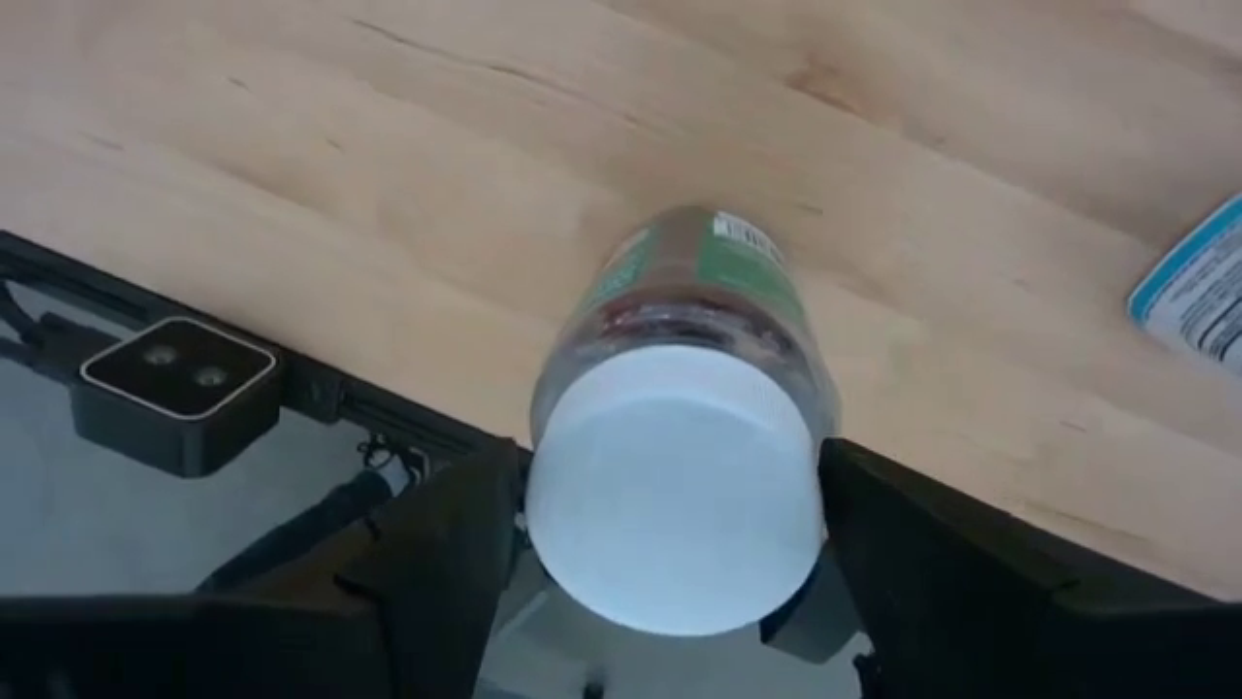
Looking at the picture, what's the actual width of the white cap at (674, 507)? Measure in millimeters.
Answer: 43 mm
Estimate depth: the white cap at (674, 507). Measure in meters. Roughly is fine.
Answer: 0.09 m
